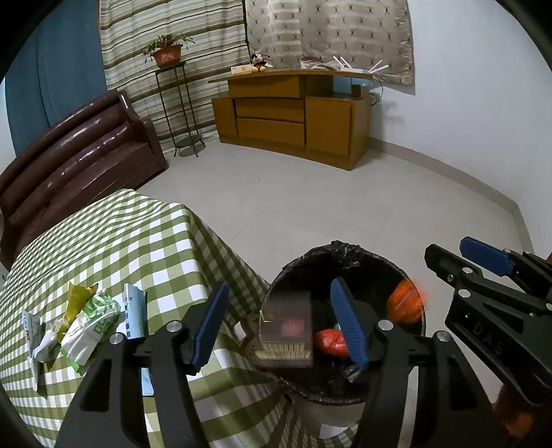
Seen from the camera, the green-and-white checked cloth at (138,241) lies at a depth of 18.7 cm.
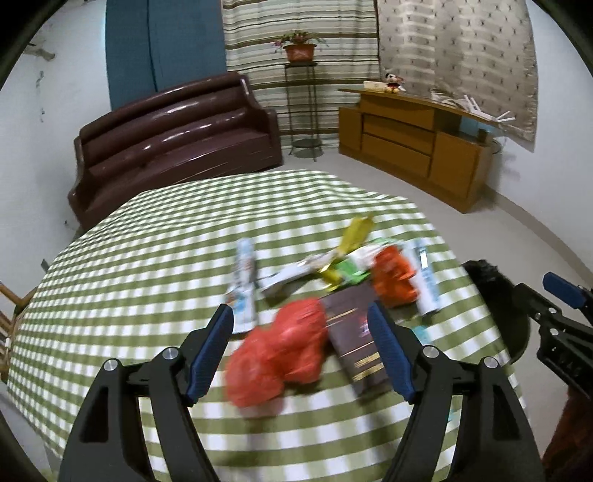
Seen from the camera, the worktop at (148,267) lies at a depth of 25.8 cm.
